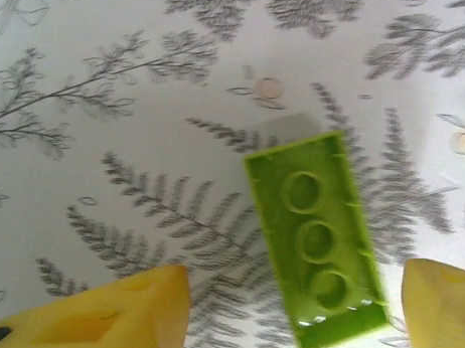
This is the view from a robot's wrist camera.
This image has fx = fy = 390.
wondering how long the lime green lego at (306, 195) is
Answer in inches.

2.5 in.

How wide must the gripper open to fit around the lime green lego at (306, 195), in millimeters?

31 mm.

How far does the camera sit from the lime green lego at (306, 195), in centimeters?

12.2 cm.

